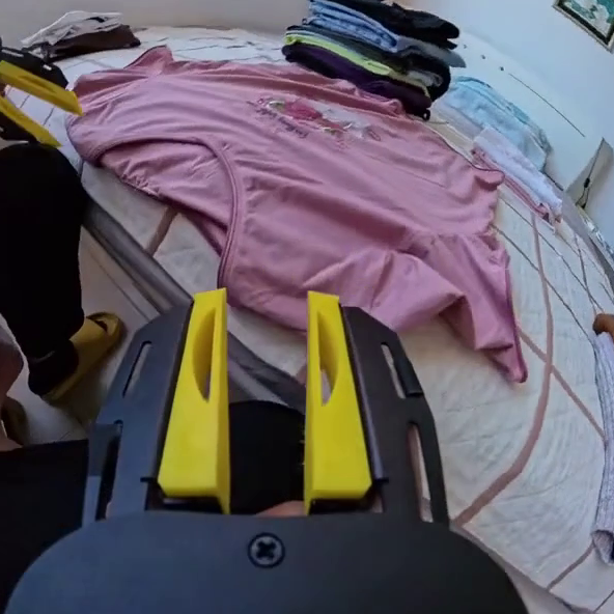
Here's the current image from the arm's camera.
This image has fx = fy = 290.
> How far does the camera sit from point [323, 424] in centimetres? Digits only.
7.1
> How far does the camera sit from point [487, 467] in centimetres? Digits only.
19.0
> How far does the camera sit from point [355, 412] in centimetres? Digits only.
7.5
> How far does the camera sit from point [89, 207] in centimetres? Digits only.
29.4
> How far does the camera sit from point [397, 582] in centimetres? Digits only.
3.7
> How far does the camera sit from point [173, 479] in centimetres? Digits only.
5.4
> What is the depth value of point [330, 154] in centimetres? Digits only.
30.9
